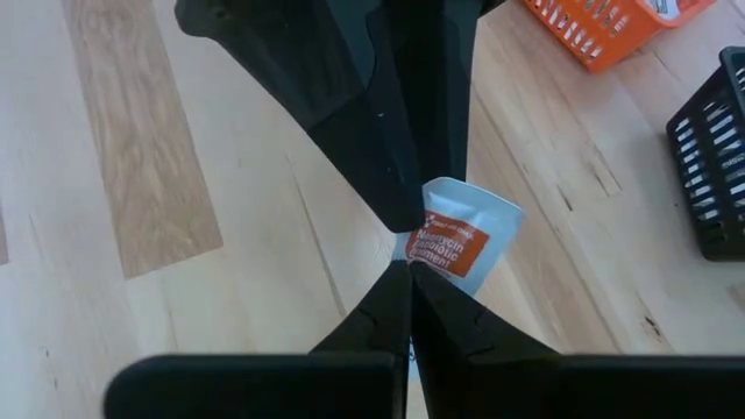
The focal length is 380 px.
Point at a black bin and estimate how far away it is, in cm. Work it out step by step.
Location: (707, 123)
Edge pixels: (706, 82), (706, 257)
Size in pixels = 257 − 82 = 175 px
Actual size ≈ 9.4 cm
Depth = focal length × actual size ÷ size in pixels = 380 × 9.4 ÷ 175 = 20.4 cm
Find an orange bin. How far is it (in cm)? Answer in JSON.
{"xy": [601, 28], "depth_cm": 21.5}
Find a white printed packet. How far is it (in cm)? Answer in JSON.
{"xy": [461, 240], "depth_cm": 10.5}
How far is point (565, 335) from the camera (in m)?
0.186
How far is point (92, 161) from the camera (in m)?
0.191
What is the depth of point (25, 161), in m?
0.188
